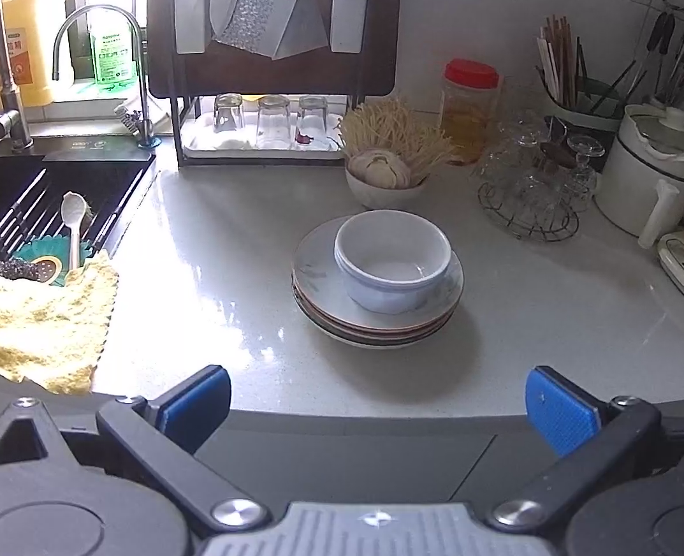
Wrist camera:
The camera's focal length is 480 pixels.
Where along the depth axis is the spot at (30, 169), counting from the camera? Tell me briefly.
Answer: The camera is separated from the spot at (30, 169) by 29.8 inches.
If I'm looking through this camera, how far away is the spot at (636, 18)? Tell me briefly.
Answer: The spot at (636, 18) has a depth from the camera of 26.6 inches.
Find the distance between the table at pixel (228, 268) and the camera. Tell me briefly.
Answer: Along the camera's viewing axis, the table at pixel (228, 268) is 22.6 inches out.
